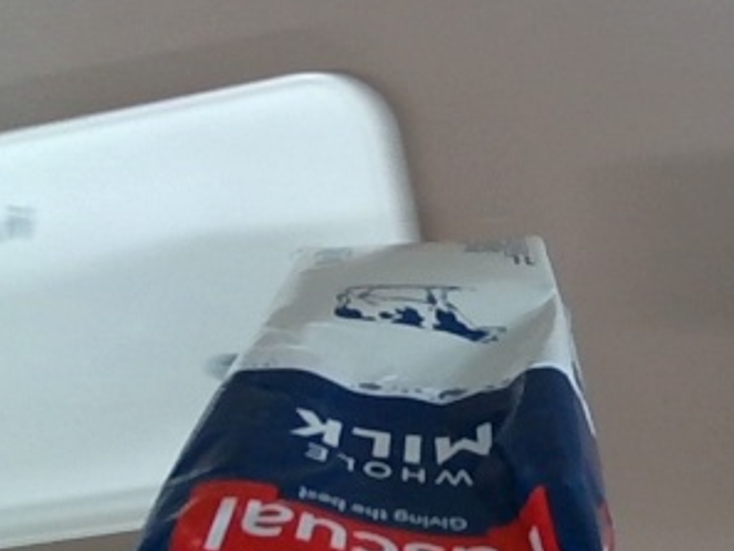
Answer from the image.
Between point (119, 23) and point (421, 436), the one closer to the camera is point (421, 436).
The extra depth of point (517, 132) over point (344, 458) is 31.4 cm.
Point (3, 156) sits 47.8 cm from the camera.
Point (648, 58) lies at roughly 42.8 cm from the camera.
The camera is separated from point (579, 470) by 12.7 cm.
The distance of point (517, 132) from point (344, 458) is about 33.6 cm.
